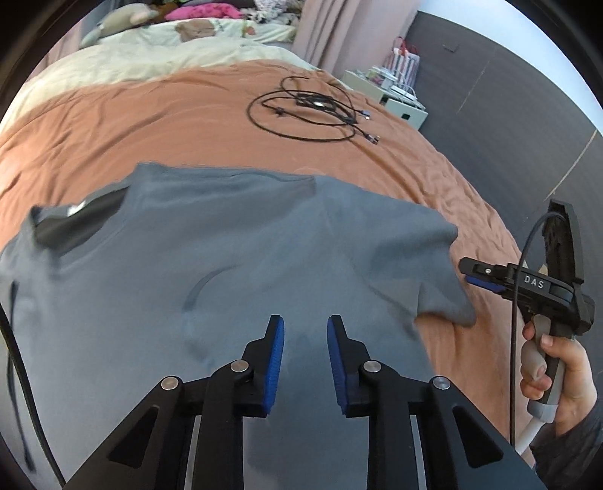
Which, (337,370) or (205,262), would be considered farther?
(205,262)

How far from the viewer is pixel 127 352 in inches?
4.73

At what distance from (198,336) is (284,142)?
28.4cm

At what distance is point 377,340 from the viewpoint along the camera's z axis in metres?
0.167

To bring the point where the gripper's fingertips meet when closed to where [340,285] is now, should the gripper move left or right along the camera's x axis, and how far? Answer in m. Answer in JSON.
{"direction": "right", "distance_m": 0.031}

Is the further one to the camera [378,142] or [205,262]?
[378,142]

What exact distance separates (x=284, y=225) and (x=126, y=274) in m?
0.150

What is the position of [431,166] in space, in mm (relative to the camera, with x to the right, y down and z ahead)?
(272, -197, 409)

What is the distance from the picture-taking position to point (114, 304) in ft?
0.440

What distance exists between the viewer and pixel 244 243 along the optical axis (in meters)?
0.196

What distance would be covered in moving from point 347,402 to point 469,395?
207 millimetres

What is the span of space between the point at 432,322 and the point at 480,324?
0.093 metres

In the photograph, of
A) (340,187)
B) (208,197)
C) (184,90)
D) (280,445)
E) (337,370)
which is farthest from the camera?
(184,90)

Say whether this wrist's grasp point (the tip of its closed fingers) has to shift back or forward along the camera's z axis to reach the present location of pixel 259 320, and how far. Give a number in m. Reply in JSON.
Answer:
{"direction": "forward", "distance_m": 0.031}

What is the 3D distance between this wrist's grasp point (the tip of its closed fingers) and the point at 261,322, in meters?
0.043

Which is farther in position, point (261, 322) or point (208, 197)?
point (208, 197)

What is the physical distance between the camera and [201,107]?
0.309 metres

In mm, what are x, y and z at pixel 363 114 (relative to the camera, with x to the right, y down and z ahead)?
(142, -342, 458)

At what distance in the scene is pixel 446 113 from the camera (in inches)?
37.69

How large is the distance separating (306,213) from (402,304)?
12.4cm

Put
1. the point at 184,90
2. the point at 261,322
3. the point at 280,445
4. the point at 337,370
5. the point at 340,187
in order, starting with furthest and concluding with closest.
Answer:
the point at 184,90 > the point at 340,187 > the point at 261,322 > the point at 280,445 > the point at 337,370

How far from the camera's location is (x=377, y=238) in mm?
223

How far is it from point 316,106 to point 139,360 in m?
0.491

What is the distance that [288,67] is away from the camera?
18.14 inches

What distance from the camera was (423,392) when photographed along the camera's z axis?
64 mm

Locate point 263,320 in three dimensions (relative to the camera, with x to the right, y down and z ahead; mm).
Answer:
(-28, 44, 162)

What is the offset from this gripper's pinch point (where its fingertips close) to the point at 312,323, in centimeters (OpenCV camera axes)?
(0.8, 1.2, 3.5)
